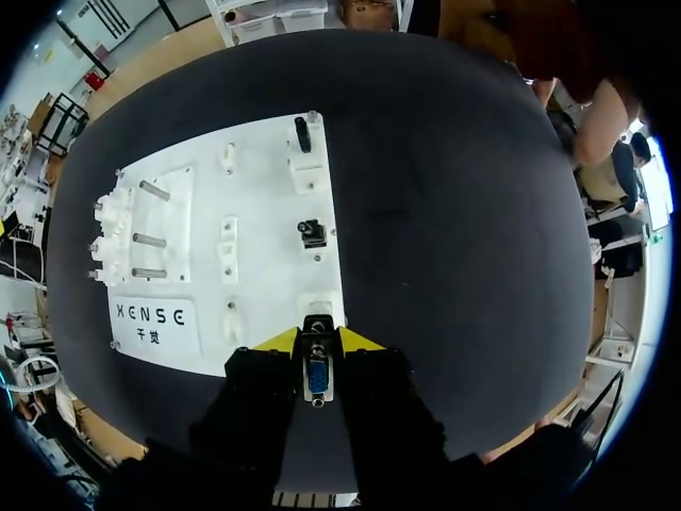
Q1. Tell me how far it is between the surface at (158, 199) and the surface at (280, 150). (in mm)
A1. ~146 mm

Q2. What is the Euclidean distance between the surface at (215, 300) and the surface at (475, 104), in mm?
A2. ~392 mm

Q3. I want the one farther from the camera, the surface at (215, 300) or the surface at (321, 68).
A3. the surface at (321, 68)

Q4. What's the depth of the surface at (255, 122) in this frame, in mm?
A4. ~204 mm

